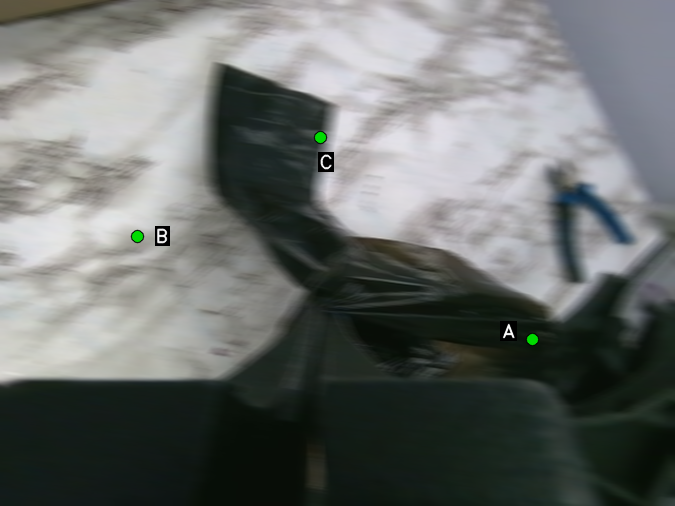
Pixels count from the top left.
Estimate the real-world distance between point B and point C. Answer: about 18.9 cm
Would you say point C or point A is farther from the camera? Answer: point C
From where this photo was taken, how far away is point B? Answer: about 33.4 cm
